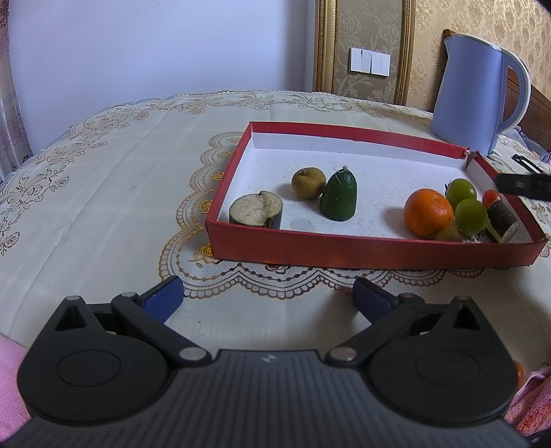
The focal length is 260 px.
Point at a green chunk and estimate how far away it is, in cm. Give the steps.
Location: (337, 203)
Endpoints: (336, 220), (341, 169)
Size in pixels = sqrt((341 - 336)**2 + (220 - 169)**2) = 51 px
True size ~ 4.0 cm
Distance from the camera = focal length * true size / size in pixels = 260 * 4.0 / 51 = 20.4 cm
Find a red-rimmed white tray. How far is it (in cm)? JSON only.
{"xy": [391, 165], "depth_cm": 27.4}
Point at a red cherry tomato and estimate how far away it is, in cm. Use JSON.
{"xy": [488, 195], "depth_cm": 19.4}
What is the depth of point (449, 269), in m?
0.158
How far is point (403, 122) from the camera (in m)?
0.443
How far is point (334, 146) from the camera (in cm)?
29.0
